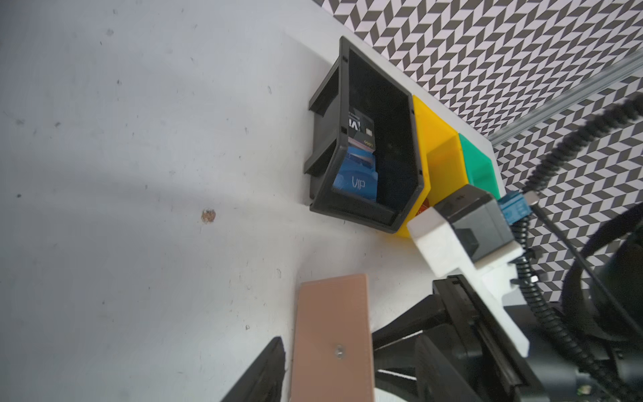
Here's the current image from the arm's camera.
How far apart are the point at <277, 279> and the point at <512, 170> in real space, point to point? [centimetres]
85.7
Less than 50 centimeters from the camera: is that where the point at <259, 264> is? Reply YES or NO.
YES.
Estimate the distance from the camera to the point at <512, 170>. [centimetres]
75.1
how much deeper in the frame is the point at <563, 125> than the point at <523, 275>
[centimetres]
52.6
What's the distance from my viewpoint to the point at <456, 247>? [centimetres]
12.0
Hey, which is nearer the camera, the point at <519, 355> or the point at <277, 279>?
point at <519, 355>
